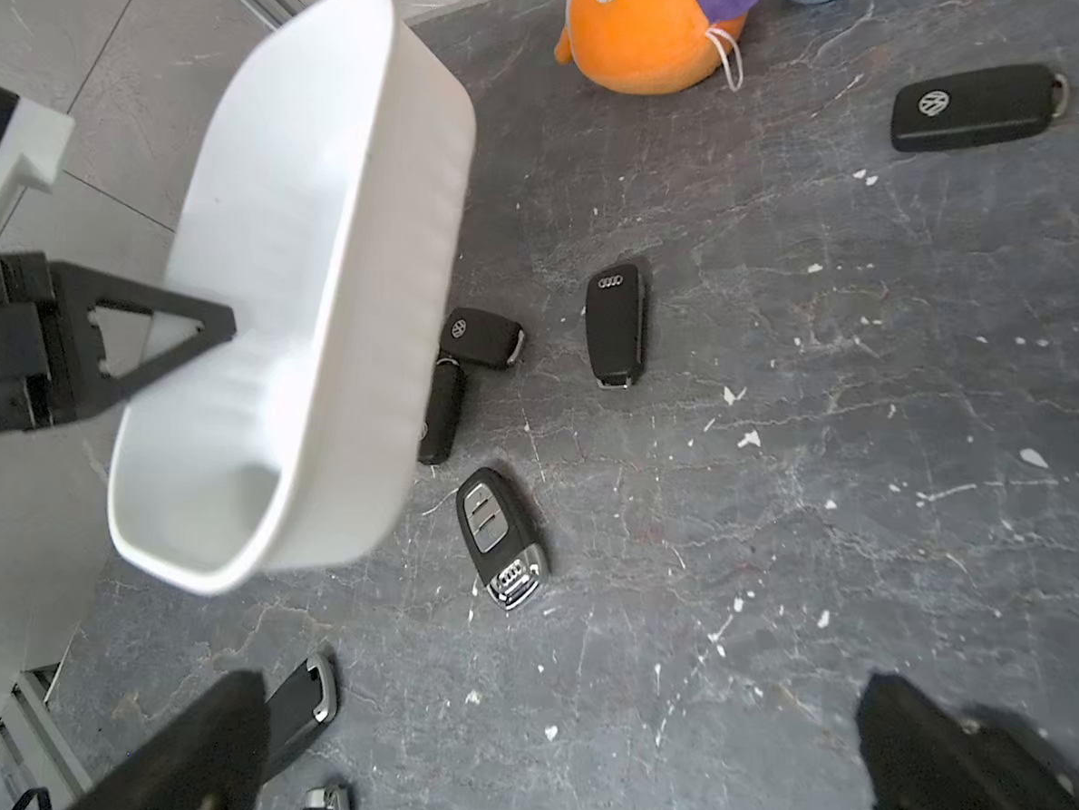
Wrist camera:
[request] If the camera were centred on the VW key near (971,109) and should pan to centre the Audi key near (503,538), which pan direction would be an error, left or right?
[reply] right
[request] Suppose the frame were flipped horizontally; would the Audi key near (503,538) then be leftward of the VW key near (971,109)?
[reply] no
